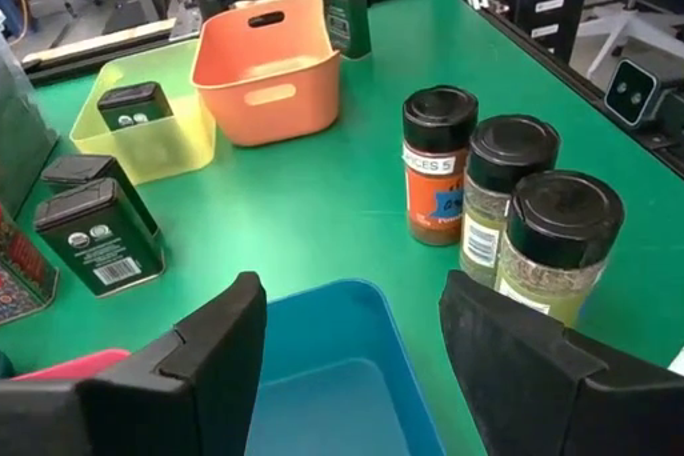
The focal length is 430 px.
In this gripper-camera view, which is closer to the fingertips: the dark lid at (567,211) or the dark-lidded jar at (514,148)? dark lid
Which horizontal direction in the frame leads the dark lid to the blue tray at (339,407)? left
